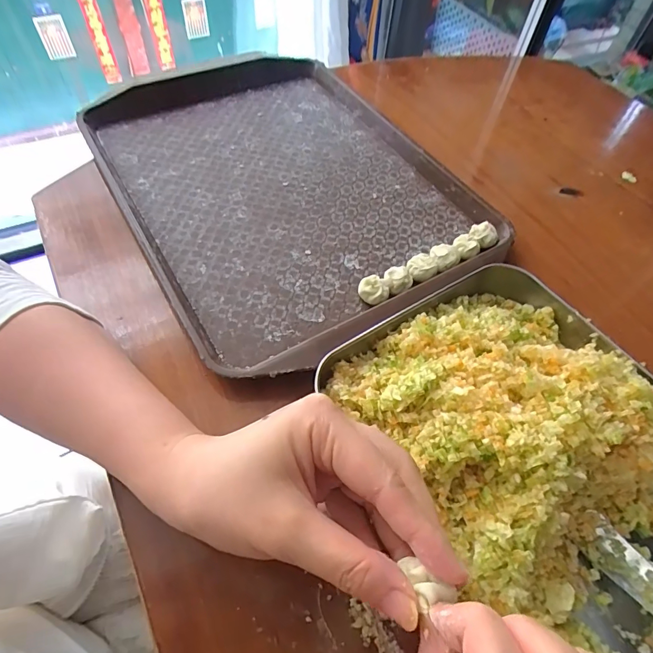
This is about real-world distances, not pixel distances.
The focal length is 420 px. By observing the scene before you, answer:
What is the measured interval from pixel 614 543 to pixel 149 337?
343 millimetres

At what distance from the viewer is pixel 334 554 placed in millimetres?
166

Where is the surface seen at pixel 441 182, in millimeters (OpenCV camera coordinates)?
(121, -152, 445)

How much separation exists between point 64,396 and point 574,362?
0.290 meters

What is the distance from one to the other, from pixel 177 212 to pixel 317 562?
338 mm

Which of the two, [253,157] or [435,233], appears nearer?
[435,233]

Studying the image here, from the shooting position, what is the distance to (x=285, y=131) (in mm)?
483

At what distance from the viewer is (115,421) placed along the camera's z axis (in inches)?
8.53

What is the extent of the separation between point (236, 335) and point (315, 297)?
0.235ft

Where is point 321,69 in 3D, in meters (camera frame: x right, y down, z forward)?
(-0.007, -0.334, 0.548)

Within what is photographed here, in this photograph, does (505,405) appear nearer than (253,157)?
Yes

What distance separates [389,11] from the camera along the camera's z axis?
1.159 m

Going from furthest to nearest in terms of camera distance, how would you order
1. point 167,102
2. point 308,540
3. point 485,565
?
point 167,102 > point 485,565 > point 308,540

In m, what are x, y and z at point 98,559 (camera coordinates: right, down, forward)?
(-0.198, 0.202, 0.365)

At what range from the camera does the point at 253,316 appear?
1.103 feet

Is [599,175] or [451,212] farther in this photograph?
[599,175]

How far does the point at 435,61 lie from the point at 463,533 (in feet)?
2.138

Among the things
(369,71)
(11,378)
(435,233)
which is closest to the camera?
(11,378)

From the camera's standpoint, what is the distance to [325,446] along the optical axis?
0.598ft

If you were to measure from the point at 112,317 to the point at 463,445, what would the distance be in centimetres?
27.5

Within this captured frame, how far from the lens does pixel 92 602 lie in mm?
381

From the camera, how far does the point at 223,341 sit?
323mm

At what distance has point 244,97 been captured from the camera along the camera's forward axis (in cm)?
52.3
